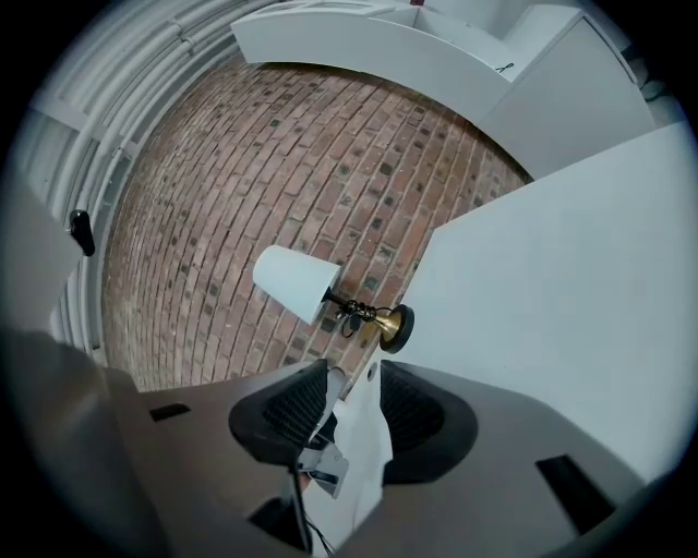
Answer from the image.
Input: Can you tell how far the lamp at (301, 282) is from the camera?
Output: 334 millimeters or so.
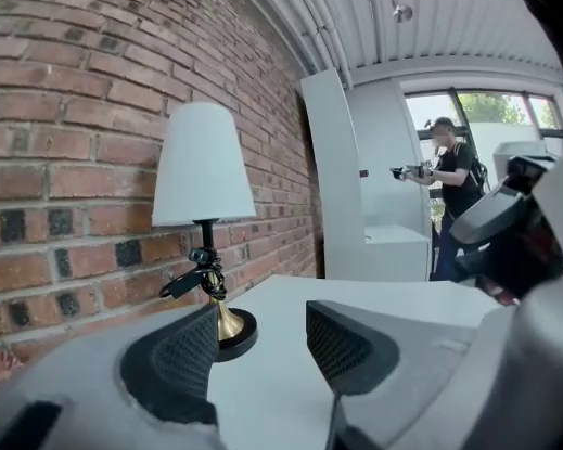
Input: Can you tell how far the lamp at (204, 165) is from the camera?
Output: 185 millimeters or so.
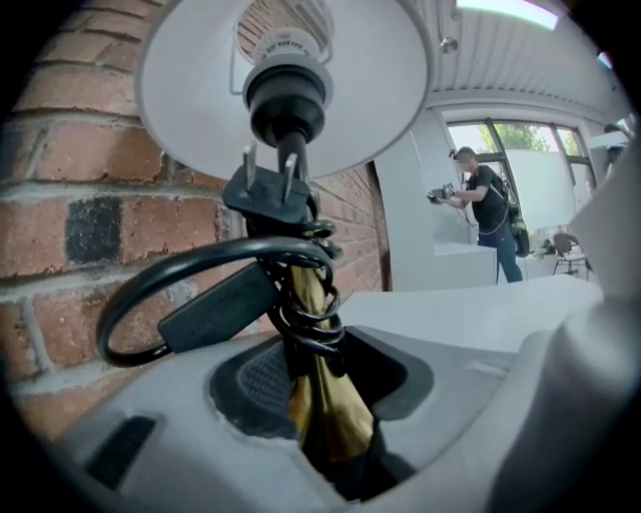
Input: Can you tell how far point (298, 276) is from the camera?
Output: 89 millimeters or so.
